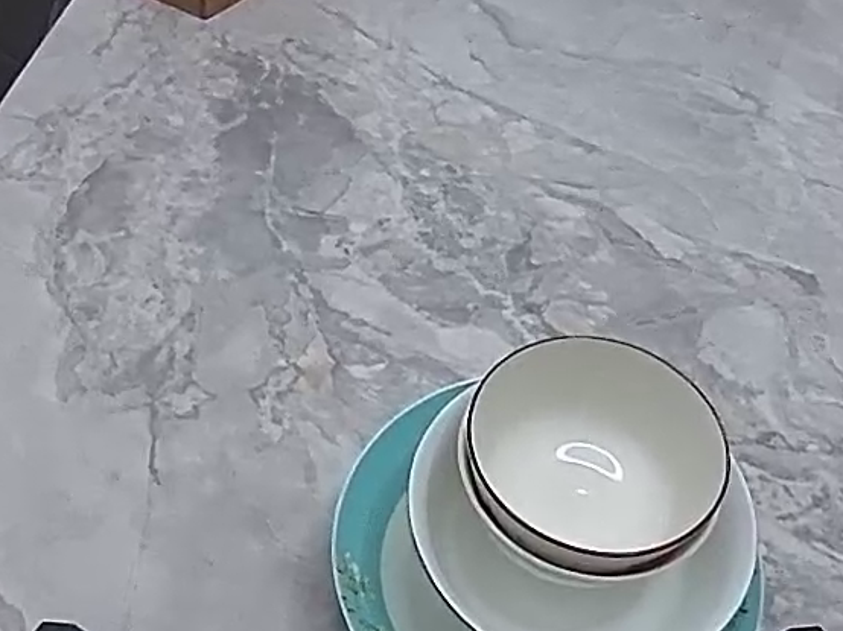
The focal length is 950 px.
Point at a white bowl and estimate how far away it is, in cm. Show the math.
Position in the image: (588, 452)
Endpoints: (490, 371), (698, 537)
Span in pixels = √((698 - 490)² + (537 - 371)²) = 266 px
True span ≈ 11.4 cm
Distance = focal length · true span / span in pixels = 950 · 11.4 / 266 = 40.7 cm
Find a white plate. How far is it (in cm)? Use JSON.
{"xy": [571, 624], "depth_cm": 37.4}
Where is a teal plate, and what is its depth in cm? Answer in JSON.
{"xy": [384, 590], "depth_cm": 42.3}
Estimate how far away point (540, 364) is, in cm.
41.7
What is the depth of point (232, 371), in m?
0.53
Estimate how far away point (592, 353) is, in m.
0.42
